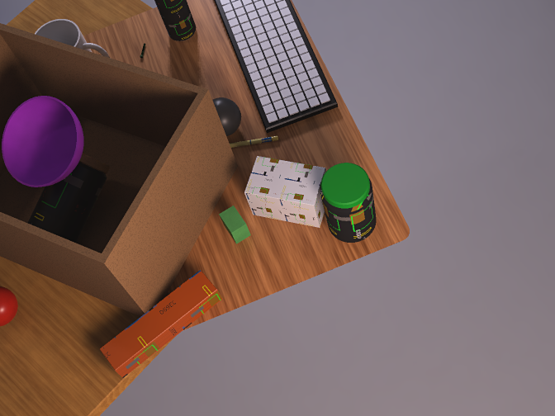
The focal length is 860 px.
* **farther one between the jar at 348,202 and the keyboard at 276,61:** The keyboard
* **deeper of the point at 306,158 and the point at 331,201:** The point at 306,158
* **distance from camera to the point at 9,111:** 1.47 m
